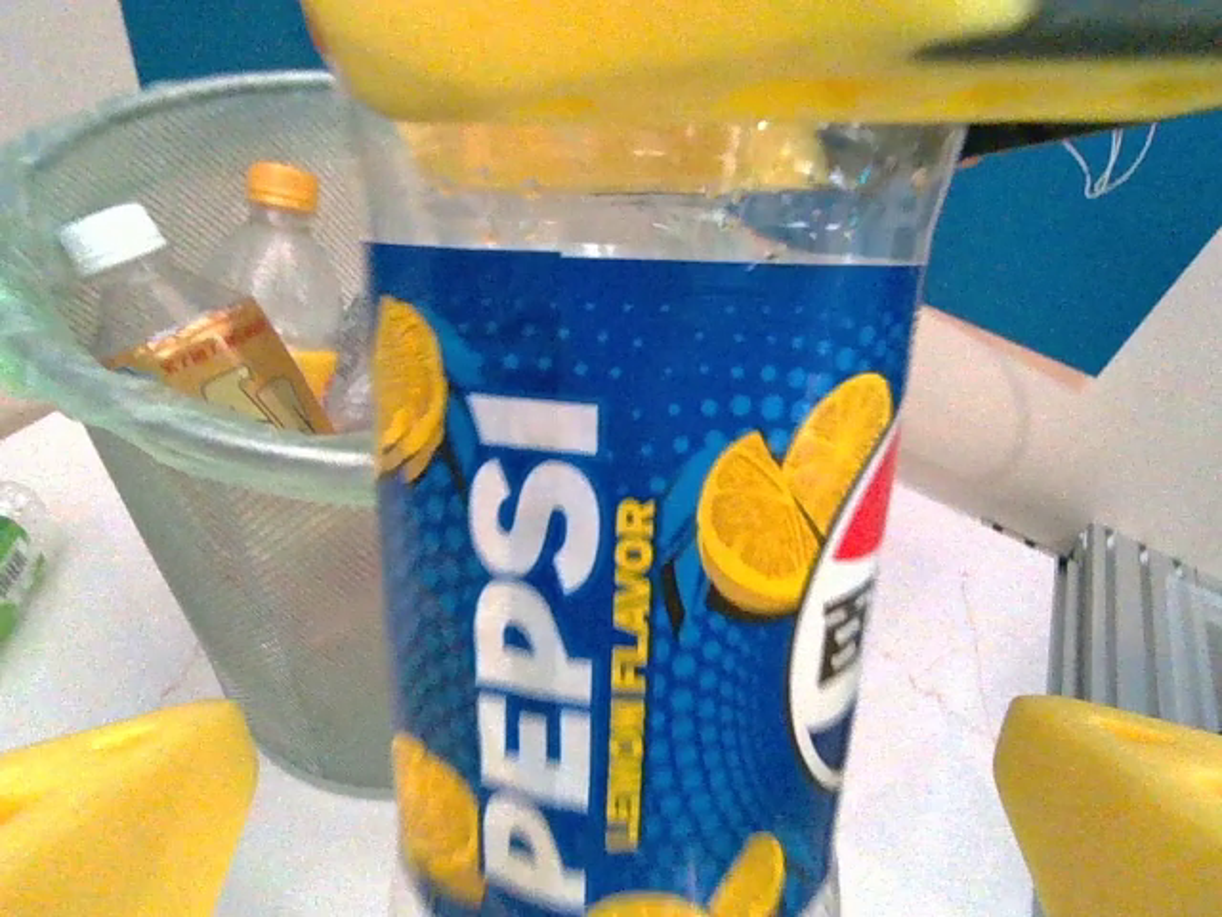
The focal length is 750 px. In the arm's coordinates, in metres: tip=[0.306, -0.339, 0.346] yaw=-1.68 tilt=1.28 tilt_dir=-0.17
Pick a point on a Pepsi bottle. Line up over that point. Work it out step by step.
Pepsi bottle: at (629, 575)
Going straight down, the gripper lands at: (624, 737)
Offset right in the picture ≈ -0.006 m
Offset up in the picture ≈ -0.002 m
Picture right, in the arm's axes = (cos(yaw), sin(yaw)) = (cos(-1.68), sin(-1.68)) = (-0.109, -0.994)
Picture up, in the arm's axes = (-sin(yaw), cos(yaw)) = (0.994, -0.109)
Move = offset right · picture right + offset up · picture up = -0.006 · (-0.109, -0.994) + (-0.002) · (0.994, -0.109) = (-0.001, 0.006) m
Goal = tip + move = (0.306, -0.339) + (-0.001, 0.006) = (0.305, -0.333) m
Distance to move = √((-0.001)² + 0.006²) = 0.006 m
Lined up to begin with (within 0.02 m)? 0.006 < 0.02, so yes
